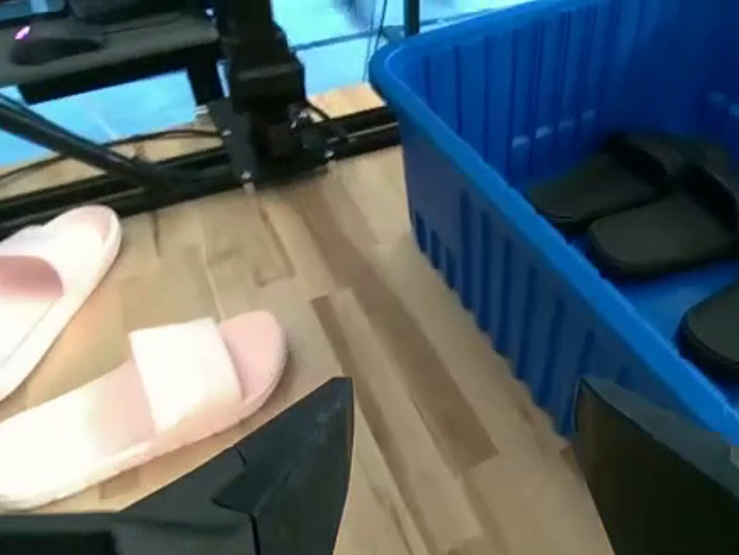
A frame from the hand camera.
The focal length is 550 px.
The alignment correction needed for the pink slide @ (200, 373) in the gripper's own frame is 18.8 centimeters left and 15.2 centimeters down.
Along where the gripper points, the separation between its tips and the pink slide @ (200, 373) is 29.9 centimeters.
